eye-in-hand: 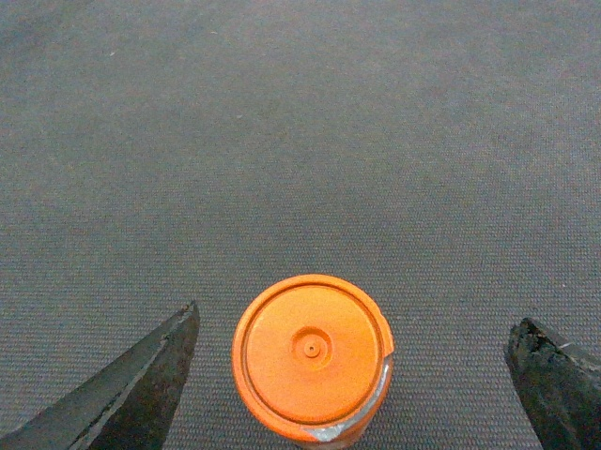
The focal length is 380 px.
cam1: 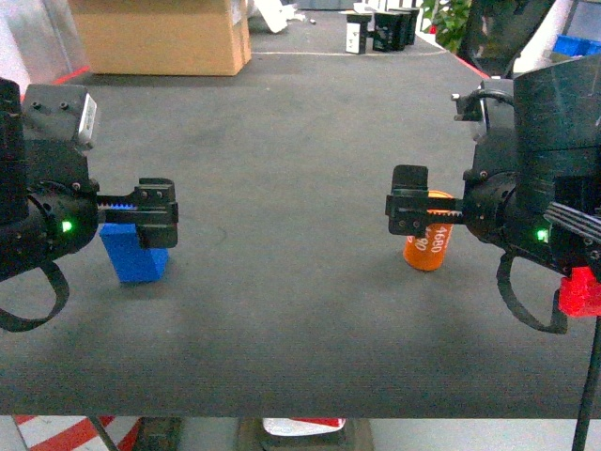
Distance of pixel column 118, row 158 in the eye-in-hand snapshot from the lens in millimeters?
It's about 282 millimetres away.

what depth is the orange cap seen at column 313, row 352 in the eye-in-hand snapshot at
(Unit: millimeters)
Close to 100 millimetres.

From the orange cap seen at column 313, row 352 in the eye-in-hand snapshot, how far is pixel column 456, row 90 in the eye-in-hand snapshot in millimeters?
They're about 280 millimetres apart.

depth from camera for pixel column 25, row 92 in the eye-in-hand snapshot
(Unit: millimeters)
Depth: 353 millimetres.

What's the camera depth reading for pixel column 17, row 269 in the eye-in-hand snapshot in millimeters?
228 millimetres.

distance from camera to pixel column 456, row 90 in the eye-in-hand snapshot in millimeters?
305 millimetres from the camera.

